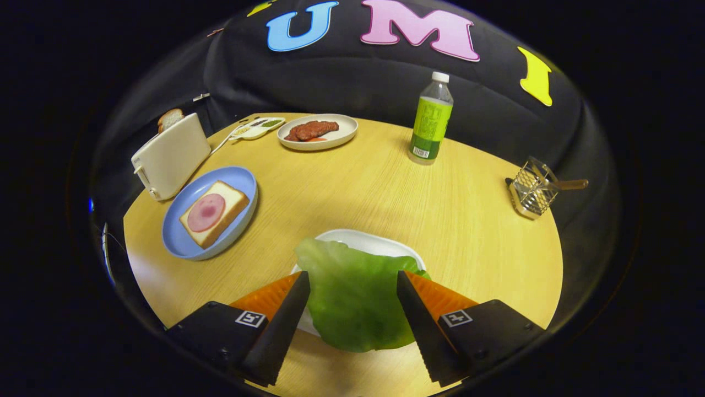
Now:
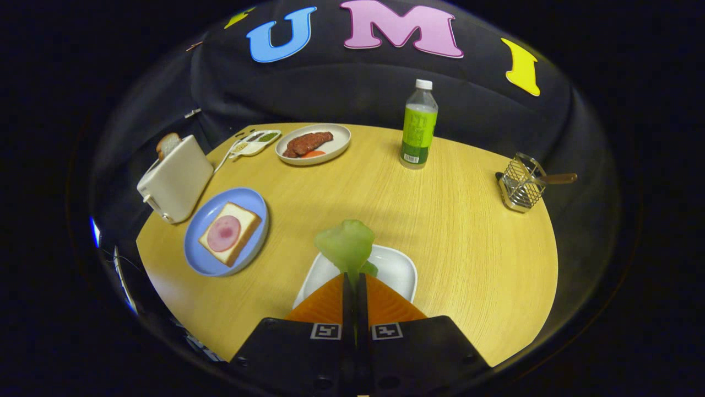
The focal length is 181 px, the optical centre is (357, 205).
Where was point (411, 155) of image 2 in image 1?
[421, 149]
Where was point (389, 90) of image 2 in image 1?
[402, 87]
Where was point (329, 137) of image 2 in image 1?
[335, 126]
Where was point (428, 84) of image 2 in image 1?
[445, 77]
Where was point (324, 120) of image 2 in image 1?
[331, 112]
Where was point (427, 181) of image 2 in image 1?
[436, 178]
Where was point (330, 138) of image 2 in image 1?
[336, 127]
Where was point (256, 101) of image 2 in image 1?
[265, 89]
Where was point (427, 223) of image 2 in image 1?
[435, 219]
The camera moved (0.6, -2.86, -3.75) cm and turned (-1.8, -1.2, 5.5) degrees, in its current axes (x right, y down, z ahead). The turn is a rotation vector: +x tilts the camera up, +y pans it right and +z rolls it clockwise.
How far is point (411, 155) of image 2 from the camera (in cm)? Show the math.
Same point in image 1: (421, 149)
Lens distortion: too large to triangulate
Depth by eye ≈ 35.5 cm
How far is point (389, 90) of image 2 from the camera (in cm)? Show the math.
Same point in image 1: (402, 87)
Lens distortion: too large to triangulate
Depth by eye ≈ 45.7 cm
